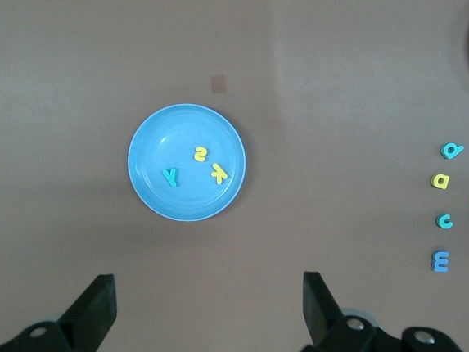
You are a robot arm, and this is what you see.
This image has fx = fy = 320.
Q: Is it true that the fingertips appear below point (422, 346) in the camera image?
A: no
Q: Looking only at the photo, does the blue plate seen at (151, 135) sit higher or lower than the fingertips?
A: higher
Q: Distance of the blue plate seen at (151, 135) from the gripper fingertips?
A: 40.8 centimeters
